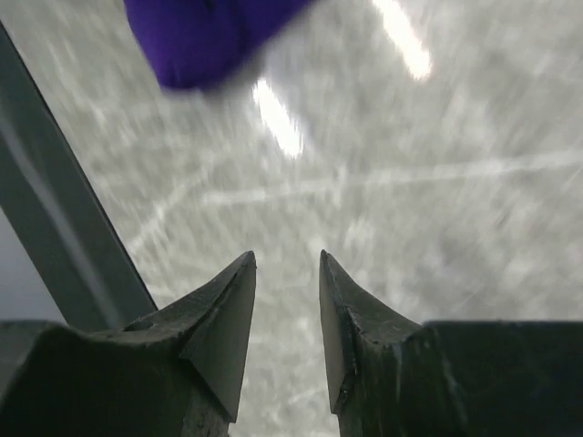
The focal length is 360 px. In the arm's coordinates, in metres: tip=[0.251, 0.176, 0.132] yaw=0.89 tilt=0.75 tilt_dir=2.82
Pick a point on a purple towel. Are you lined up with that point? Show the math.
Purple towel: pixel (193, 41)
Spot straight below the gripper: (345, 211)
Offset right in the picture: about -0.101 m
Offset up in the picture: about 0.118 m
Picture right, in the arm's axes = (cos(yaw), sin(yaw)) = (cos(0.89), sin(0.89)) = (0.629, 0.777)
Picture up, in the arm's axes = (-sin(yaw), cos(yaw)) = (-0.777, 0.629)
Move = offset right * picture right + offset up * picture up = -0.101 * (0.629, 0.777) + 0.118 * (-0.777, 0.629) = (-0.155, -0.004) m
Target = tip + move = (0.251, 0.176) + (-0.155, -0.004) = (0.096, 0.172) m
Distance to move = sqrt((-0.155)^2 + (-0.004)^2) = 0.155 m
Lined up (within 0.02 m)? 0.155 >= 0.02, so no
